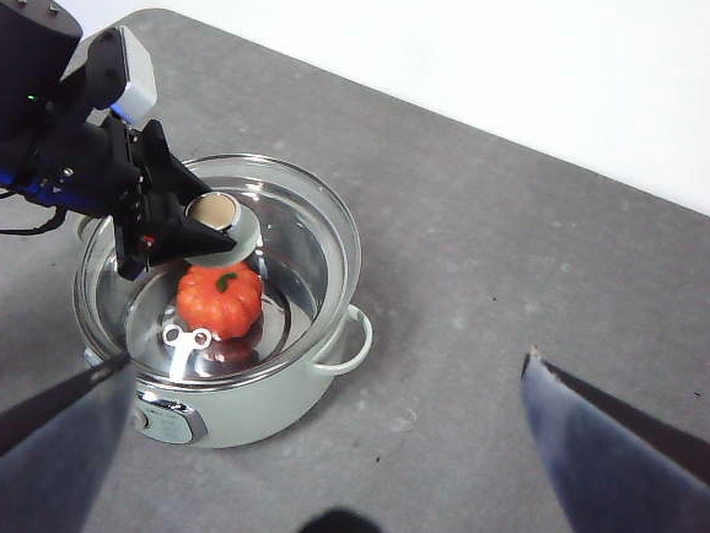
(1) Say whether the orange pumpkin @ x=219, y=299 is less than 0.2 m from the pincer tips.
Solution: No.
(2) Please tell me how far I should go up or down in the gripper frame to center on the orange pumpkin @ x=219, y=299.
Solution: 0.142 m down.
